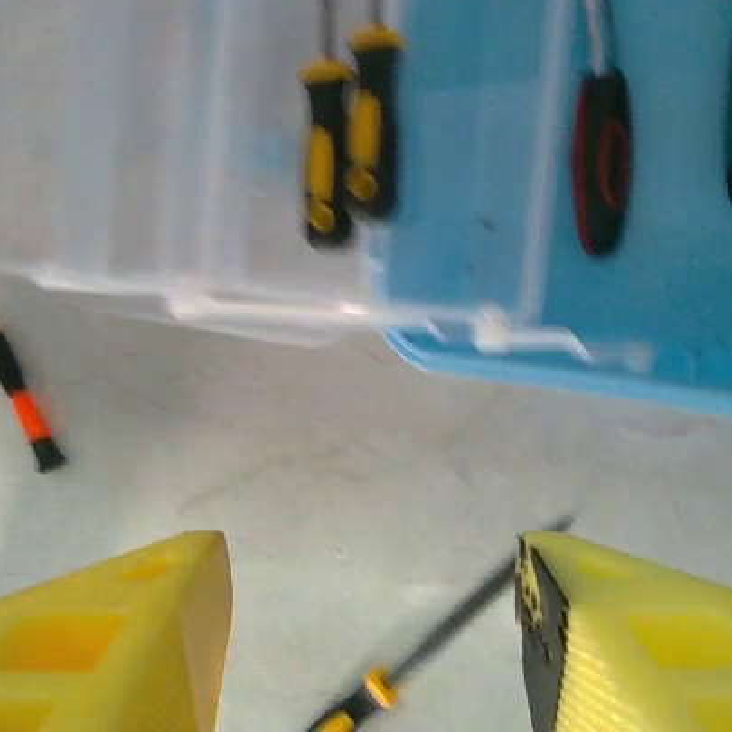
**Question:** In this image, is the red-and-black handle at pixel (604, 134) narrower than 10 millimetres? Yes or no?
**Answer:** no

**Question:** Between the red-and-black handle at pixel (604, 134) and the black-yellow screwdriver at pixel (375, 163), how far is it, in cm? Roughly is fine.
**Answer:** approx. 9 centimetres

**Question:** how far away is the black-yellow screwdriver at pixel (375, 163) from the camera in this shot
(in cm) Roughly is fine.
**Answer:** approx. 22 centimetres

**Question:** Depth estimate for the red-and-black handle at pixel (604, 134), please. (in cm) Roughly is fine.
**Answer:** approx. 25 centimetres

